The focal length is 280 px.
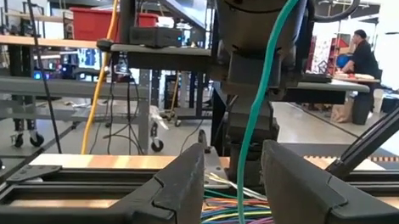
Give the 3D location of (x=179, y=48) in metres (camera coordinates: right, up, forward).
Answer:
(-0.057, 0.186, 0.798)

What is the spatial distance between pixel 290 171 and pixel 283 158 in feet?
0.033

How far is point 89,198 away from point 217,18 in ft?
1.211

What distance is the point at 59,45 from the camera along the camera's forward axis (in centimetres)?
178.5

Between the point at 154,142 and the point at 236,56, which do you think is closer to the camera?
the point at 236,56

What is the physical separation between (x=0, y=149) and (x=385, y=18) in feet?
18.047

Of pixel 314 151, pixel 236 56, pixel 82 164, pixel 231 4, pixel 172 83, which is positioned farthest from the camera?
pixel 172 83

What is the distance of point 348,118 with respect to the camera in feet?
12.960

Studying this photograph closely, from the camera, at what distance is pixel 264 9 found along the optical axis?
15.6 centimetres

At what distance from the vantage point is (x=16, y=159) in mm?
2308

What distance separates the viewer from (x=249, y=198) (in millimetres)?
429

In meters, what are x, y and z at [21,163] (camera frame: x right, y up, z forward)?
(-1.425, -0.412, 2.257)

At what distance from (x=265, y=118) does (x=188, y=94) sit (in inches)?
135.74

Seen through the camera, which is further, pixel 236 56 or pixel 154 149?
pixel 154 149

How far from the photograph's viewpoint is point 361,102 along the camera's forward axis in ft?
12.552

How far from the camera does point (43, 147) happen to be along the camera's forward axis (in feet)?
8.506

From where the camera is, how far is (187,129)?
10.800 ft
